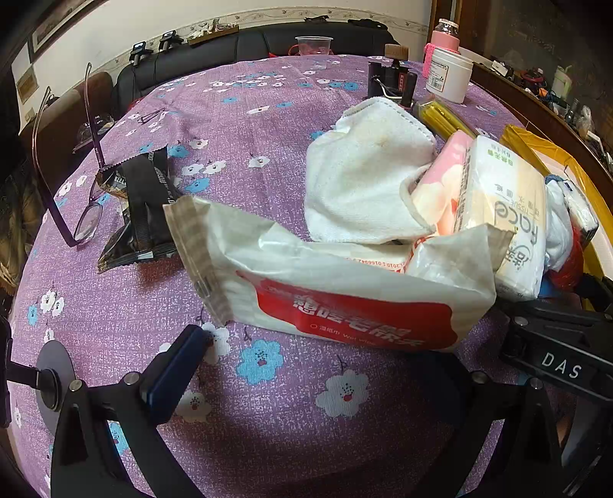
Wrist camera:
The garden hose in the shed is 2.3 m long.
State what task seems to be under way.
Picking up or moving a packet

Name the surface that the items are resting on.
A table with a floral cloth

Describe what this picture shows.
A gripper holds a white and red snack packet above a purple flowered tablecloth, with glasses, a black wrapper, a white cloth and various packs around it.

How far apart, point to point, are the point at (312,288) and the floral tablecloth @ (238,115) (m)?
Roughly 0.269 meters.

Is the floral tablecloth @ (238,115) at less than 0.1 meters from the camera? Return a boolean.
False

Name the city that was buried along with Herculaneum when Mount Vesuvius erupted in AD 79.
The city was Pompeii.

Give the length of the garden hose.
2.3 m

